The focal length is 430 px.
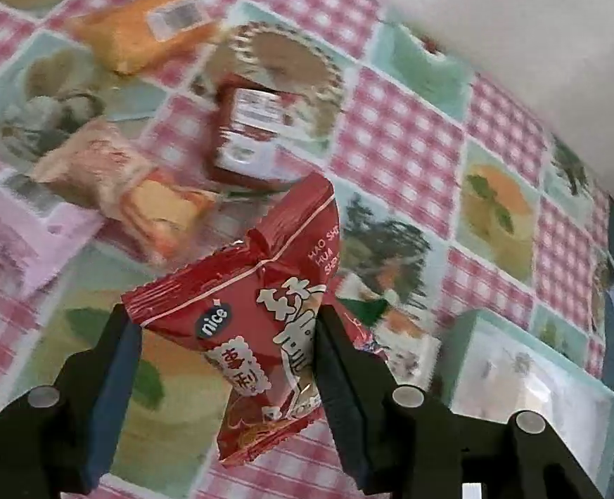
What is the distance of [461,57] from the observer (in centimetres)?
41.6

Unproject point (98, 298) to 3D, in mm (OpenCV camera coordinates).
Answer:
(-112, 29, 216)

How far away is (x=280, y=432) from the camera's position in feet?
0.442

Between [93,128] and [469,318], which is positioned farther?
[469,318]

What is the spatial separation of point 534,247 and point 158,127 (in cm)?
36.4

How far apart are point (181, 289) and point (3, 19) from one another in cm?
28.8

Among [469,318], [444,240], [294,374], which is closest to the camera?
[294,374]

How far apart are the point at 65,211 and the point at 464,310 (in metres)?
0.292

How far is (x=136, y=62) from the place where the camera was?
247 mm

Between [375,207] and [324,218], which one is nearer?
[324,218]

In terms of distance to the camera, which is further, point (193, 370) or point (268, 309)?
point (193, 370)

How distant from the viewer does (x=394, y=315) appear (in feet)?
0.900

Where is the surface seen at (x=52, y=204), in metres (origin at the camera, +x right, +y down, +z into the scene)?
(-0.128, -0.021, 0.191)

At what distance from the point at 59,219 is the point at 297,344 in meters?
0.148

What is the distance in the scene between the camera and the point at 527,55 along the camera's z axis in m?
0.416

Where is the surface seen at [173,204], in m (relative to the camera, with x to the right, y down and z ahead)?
(-0.069, -0.023, 0.217)

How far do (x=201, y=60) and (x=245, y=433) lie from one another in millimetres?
266

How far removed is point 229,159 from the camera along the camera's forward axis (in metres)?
0.251

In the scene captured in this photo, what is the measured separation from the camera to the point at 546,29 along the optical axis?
383 mm

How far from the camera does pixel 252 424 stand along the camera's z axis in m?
0.131

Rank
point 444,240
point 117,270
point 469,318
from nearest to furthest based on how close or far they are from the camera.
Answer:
point 117,270
point 469,318
point 444,240

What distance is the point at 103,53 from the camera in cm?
23.7

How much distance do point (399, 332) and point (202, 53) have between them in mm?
244
